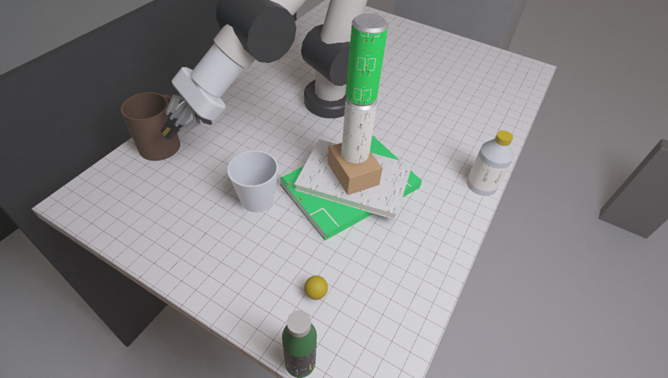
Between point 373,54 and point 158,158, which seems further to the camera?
point 158,158

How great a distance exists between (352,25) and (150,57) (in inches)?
27.63

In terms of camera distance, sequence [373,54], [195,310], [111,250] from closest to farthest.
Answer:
[373,54]
[195,310]
[111,250]

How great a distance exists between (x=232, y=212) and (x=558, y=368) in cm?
142.6

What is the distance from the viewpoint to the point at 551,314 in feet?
5.577

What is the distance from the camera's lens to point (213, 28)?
1.231m

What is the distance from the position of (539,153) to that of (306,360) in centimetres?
216.9

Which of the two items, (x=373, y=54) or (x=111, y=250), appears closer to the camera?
(x=373, y=54)

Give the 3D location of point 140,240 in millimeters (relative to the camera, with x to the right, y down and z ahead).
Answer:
(-351, 94, 755)

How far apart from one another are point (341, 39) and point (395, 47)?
0.397 m

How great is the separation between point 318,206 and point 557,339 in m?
1.351

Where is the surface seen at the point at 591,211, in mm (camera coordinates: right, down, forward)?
(1281, 112, 2072)

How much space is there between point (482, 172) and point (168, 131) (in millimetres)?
613

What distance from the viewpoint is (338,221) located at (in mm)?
776

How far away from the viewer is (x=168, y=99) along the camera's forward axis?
0.895 m

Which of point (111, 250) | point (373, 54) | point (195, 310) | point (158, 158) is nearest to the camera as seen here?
point (373, 54)

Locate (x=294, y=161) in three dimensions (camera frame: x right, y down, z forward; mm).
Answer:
(-87, -61, 906)

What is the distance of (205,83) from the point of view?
2.396ft

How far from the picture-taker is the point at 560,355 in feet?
5.221

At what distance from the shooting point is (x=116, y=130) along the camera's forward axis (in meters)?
1.078

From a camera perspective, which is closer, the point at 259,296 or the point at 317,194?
the point at 259,296

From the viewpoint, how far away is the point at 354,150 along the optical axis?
0.752m

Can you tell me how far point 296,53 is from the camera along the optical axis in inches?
46.72
